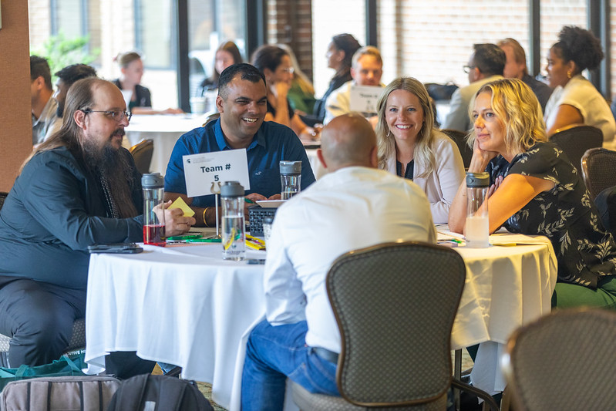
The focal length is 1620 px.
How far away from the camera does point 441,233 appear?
613 centimetres

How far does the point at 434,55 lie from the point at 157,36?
3.42 meters

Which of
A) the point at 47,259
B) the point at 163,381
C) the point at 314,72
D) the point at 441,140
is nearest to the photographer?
the point at 163,381

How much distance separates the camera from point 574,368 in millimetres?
3138

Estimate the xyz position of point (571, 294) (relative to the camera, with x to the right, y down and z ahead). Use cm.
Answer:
(99, 33, 608)

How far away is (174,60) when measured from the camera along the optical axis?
16.7 m

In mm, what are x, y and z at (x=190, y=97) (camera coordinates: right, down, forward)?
(-1221, -1117, 16735)

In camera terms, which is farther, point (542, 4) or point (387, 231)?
point (542, 4)

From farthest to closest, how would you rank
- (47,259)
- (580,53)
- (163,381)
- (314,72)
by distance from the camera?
(314,72), (580,53), (47,259), (163,381)

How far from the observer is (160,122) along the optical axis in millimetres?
13524

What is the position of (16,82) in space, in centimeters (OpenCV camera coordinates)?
(-147, -62, 815)

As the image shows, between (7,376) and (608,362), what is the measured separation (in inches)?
113

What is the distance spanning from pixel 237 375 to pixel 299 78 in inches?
430

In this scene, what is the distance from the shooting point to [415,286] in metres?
4.16

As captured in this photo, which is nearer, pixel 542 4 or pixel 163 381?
pixel 163 381

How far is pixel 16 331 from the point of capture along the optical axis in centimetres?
574

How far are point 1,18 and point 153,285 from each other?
10.8ft

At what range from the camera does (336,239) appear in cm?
422

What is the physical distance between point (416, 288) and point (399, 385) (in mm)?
289

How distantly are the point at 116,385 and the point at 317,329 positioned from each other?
40.7 inches

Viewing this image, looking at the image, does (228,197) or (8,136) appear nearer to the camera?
(228,197)

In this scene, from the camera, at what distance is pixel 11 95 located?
321 inches

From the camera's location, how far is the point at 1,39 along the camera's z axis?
8045 millimetres
